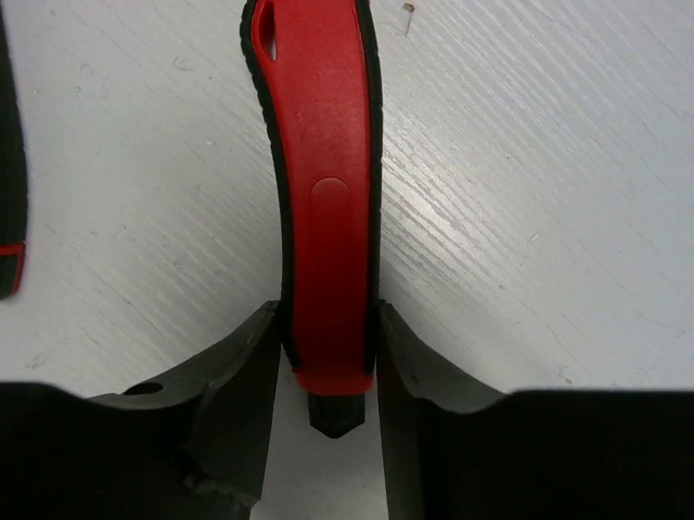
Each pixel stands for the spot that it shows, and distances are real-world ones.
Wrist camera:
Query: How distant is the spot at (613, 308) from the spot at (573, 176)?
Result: Approximately 0.049 m.
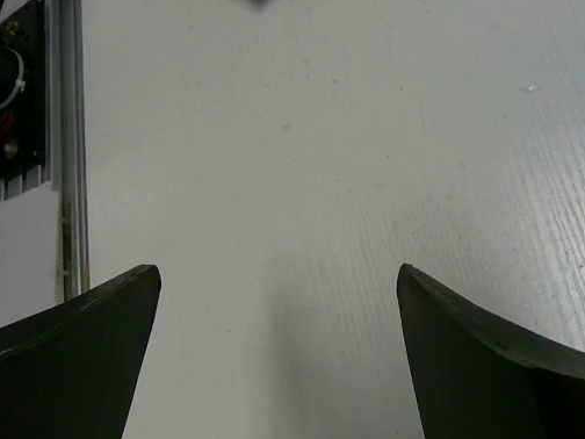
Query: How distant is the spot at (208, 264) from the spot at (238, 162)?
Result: Approximately 0.076 m.
